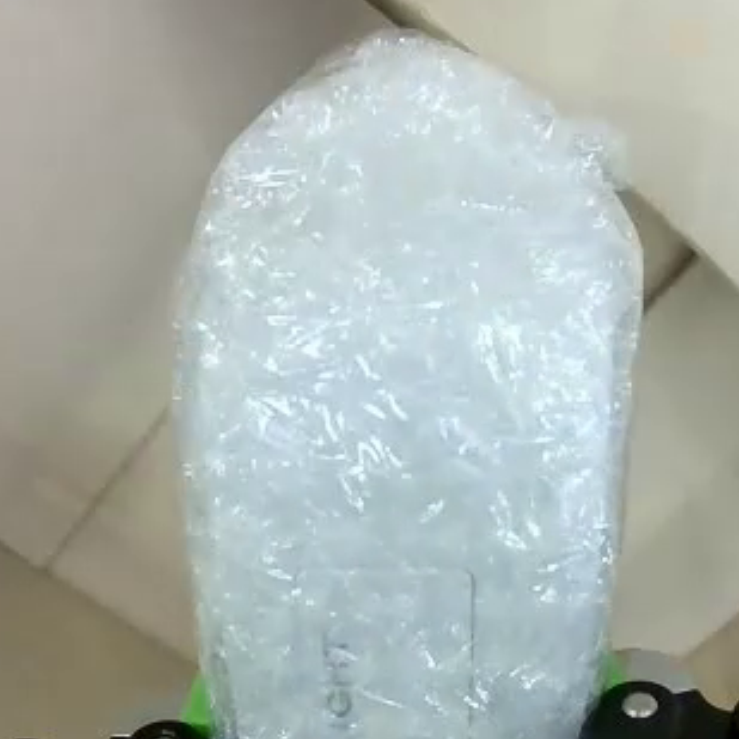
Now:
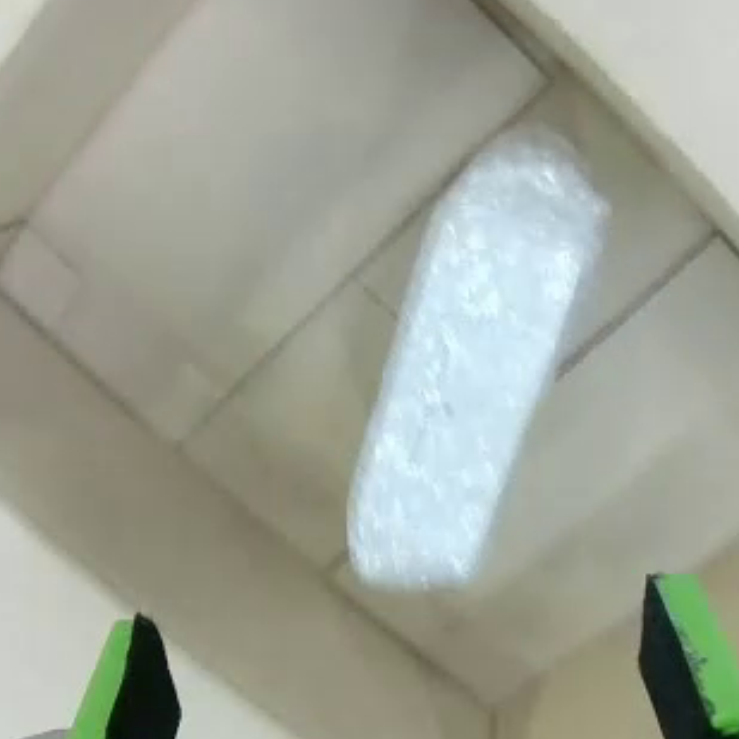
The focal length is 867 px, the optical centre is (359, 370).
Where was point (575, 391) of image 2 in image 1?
hidden
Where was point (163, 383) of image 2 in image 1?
[16, 497]
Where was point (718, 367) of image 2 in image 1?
[708, 419]
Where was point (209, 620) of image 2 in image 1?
out of view
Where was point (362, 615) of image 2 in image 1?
hidden
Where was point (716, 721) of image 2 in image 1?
on the gripper
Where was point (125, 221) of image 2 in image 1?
out of view
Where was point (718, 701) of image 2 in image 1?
on the gripper
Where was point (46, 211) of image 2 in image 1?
out of view
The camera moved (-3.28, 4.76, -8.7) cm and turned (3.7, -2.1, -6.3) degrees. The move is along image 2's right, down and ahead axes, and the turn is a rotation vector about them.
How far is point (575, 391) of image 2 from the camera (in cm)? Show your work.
Same point in image 1: hidden, so can't triangulate
Depth by eye ≈ 36.4 cm
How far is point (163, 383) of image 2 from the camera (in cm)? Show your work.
Same point in image 1: (16, 497)
Lens distortion: too large to triangulate
Depth by eye ≈ 39.6 cm
